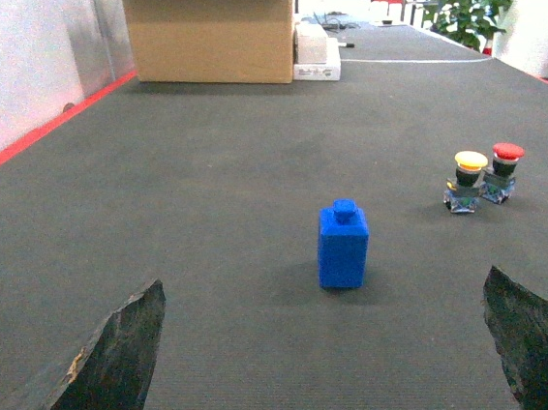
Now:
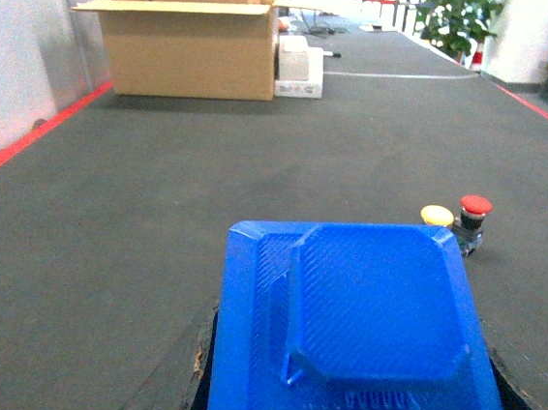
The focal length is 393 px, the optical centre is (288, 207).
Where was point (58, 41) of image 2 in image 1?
[84, 31]
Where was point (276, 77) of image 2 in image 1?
[295, 61]
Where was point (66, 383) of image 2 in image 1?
hidden
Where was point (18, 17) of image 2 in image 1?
[50, 3]
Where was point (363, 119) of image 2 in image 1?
[383, 96]
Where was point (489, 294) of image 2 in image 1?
[526, 233]
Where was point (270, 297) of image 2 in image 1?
moved
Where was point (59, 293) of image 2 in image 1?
[107, 239]
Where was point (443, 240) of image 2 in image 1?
moved
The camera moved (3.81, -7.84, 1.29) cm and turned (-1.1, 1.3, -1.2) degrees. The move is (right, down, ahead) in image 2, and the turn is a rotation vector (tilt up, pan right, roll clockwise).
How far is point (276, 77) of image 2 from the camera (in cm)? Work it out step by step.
Match in image 1: (295, 61)
Lens distortion: small
Without the rotation = (295, 61) rotated by (1.1, -1.3, 1.2) degrees = (289, 52)
Shift in y = 52 − 77 = -25 px
Pixels from centre = 52 − 207 = -155 px
Depth = (focal length × move down − pixels from centre × move ahead) / shift = (393 × (-7.84) − (-155) × 1.29) / (-25) = (-3081.12 − (-199.95)) / (-25) = -2881.17 / (-25) = 115.2 cm
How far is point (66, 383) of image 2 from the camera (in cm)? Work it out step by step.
Match in image 1: hidden, so can't triangulate
Depth ≈ 37.3 cm
